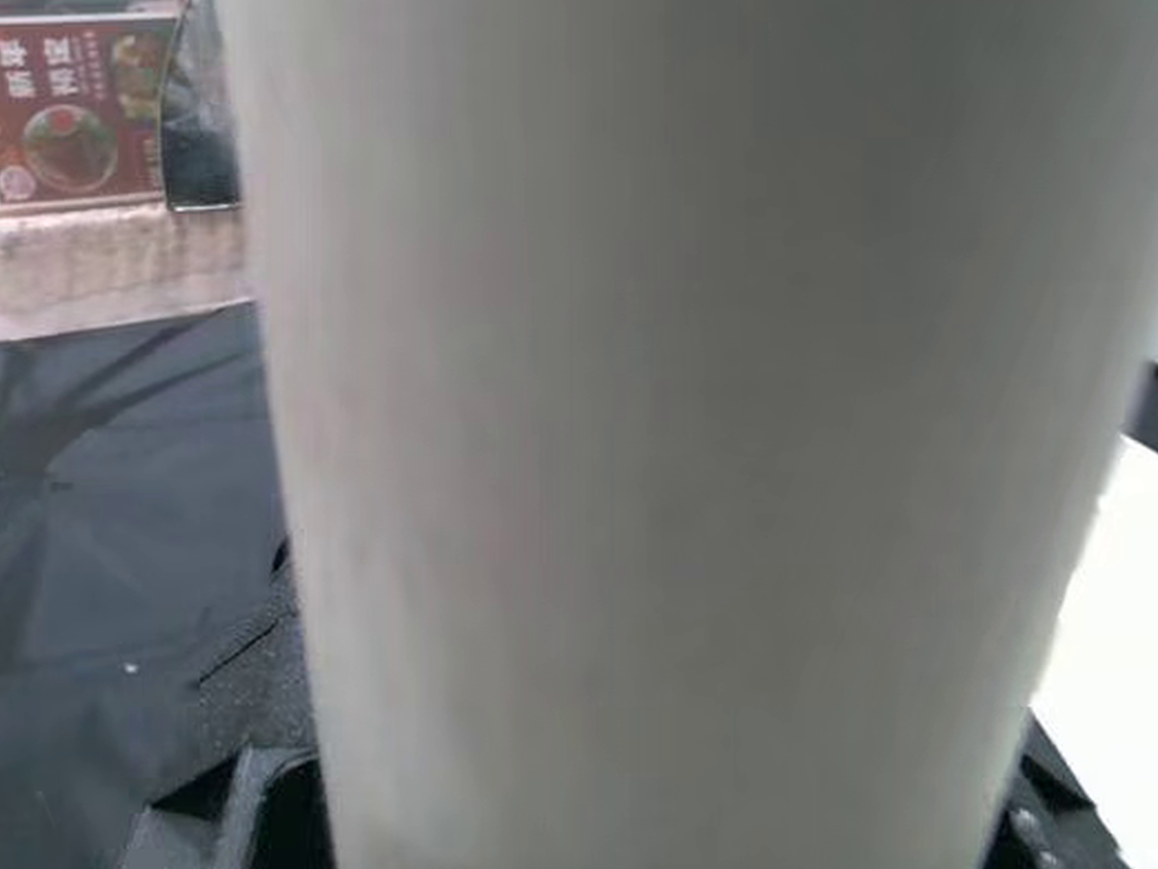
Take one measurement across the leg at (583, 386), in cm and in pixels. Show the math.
Actual size ≈ 5.2 cm
Edge pixels: (270, 386), (1136, 386)
Size in pixels = 1136 - 270 = 866 px
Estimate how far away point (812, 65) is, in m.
0.041
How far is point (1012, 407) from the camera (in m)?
0.048
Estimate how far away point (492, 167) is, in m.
0.045
